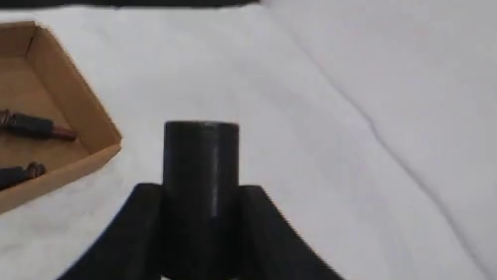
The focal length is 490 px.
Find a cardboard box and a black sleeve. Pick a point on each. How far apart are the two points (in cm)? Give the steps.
Cardboard box: at (73, 76), depth ~ 46.4 cm
Black sleeve: at (201, 156), depth ~ 10.4 cm
Difference in the image plane ~ 11.6 cm
Depth difference = 46.4 - 10.4 = 36.0 cm
Total distance = sqrt(difference in the image plane**2 + depth difference**2) = sqrt(11.6**2 + 36.0**2) = 37.8 cm
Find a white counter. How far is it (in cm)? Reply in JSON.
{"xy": [289, 121], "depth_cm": 69.7}
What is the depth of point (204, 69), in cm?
66.7
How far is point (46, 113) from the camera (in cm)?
46.7
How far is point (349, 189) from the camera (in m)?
0.66
